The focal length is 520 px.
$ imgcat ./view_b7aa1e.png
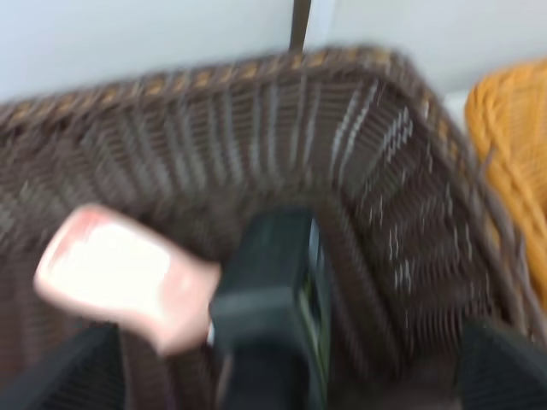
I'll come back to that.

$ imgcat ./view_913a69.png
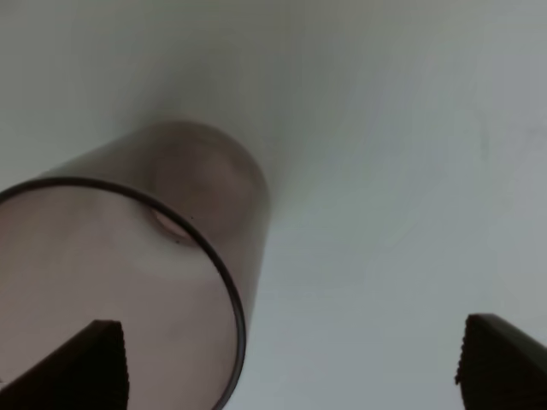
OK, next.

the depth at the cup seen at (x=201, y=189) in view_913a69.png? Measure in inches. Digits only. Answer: 6.7
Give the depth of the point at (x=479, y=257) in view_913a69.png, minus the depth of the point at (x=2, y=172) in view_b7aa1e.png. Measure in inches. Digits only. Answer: -4.5
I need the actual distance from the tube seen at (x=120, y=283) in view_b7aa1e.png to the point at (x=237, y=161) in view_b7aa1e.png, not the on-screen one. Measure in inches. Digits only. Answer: 3.9
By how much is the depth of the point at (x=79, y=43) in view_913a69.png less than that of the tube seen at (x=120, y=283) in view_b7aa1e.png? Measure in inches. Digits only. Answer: 5.3
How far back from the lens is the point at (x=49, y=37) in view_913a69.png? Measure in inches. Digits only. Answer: 6.2
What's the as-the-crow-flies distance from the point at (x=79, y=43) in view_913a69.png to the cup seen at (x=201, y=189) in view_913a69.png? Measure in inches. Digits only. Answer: 2.2
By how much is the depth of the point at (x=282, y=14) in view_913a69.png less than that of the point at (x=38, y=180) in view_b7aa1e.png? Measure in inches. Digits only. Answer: 5.6
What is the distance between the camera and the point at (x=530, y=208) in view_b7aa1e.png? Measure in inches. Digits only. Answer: 10.0
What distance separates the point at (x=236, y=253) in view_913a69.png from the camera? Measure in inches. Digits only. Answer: 6.7
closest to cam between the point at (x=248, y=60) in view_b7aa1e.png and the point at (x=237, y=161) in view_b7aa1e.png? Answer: point at (x=248, y=60) in view_b7aa1e.png
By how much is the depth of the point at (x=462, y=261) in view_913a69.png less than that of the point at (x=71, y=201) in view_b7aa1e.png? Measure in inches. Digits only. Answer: 5.7
